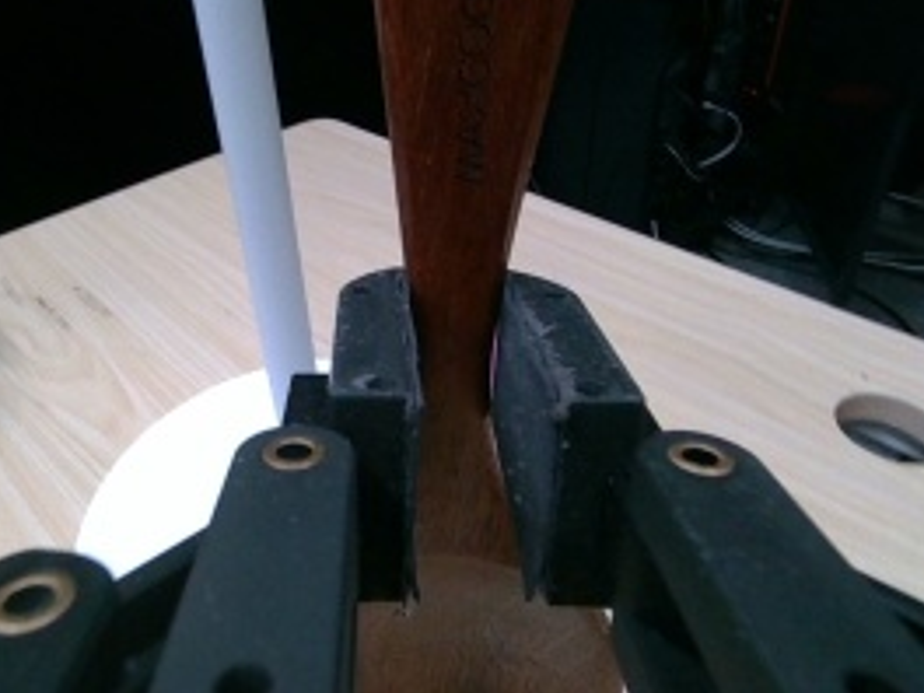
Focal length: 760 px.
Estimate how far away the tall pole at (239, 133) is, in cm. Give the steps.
Physical size: about 1.9 cm
Edges: (218, 137), (277, 127)
Size in the image = sqrt((277 - 218)^2 + (137 - 127)^2) = 60 px
Distance = focal length * physical size / size in the image = 760 * 1.9 / 60 = 24.1 cm
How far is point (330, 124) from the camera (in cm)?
74.7
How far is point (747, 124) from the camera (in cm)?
163.6
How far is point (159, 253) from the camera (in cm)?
56.1
